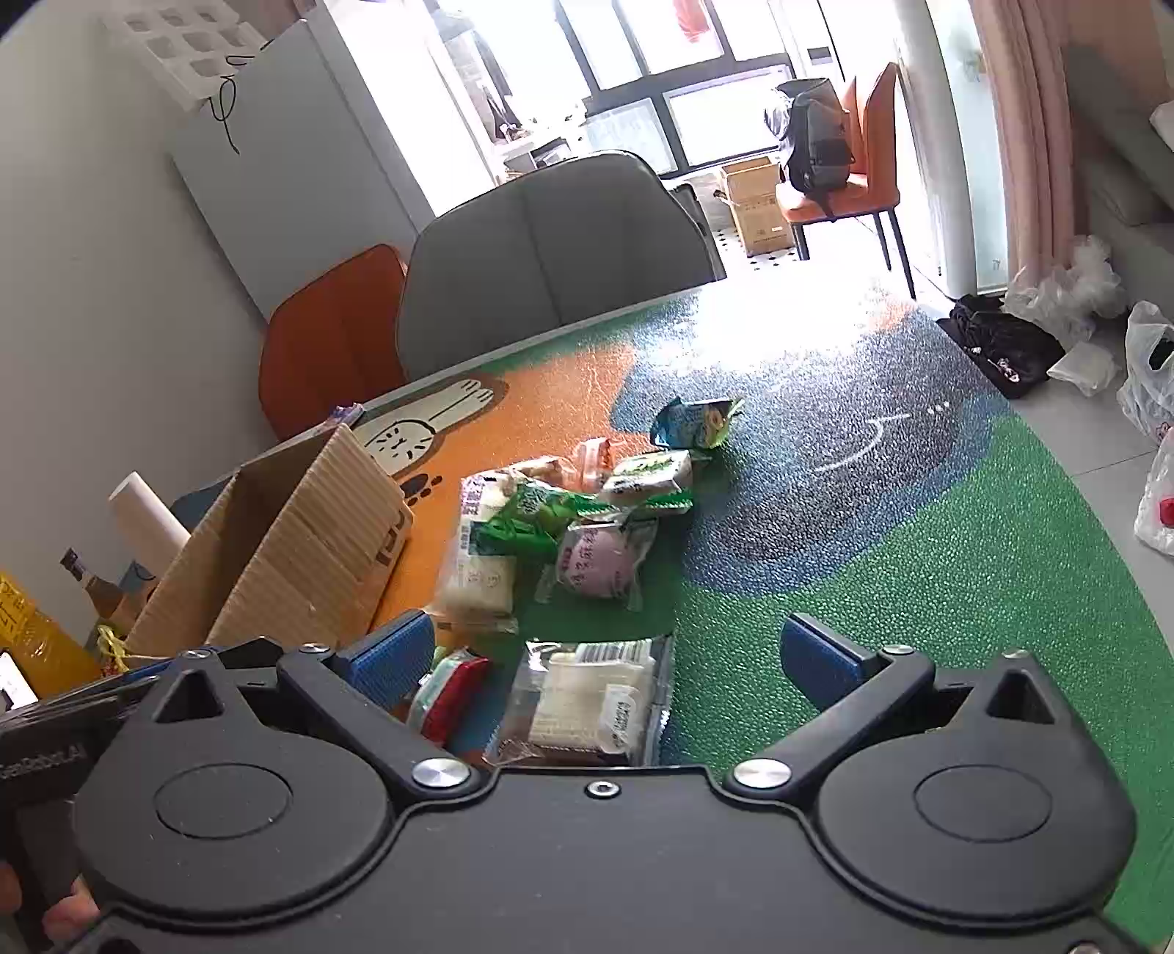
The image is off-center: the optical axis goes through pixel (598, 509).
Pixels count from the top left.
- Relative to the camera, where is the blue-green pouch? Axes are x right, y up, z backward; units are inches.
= (2.3, 1.6, -13.8)
